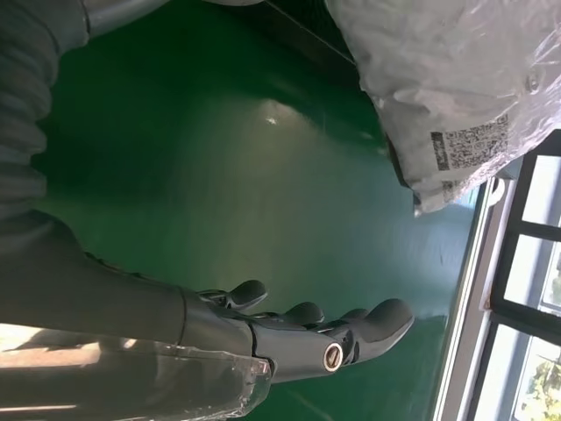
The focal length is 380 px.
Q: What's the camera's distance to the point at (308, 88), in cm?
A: 39.2
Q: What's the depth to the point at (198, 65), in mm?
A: 314
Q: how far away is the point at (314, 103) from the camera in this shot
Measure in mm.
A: 401
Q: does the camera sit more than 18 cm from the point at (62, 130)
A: Yes.
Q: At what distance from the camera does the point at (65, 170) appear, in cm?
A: 26.9
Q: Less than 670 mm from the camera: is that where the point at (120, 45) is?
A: Yes.
